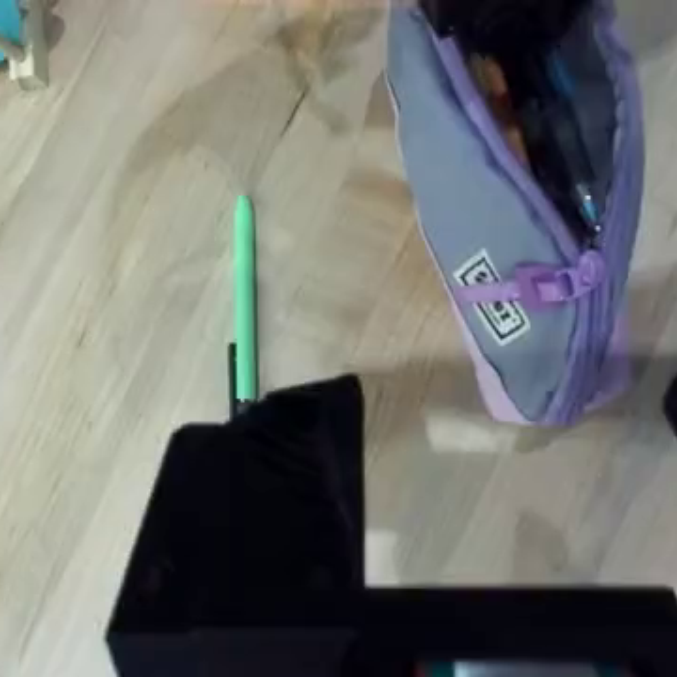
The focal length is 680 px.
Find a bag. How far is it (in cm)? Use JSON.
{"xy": [525, 198], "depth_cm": 26.8}
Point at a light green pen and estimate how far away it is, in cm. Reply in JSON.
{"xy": [245, 219], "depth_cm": 37.7}
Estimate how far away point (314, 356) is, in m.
0.365
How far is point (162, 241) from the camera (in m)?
0.390
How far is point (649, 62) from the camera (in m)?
0.354
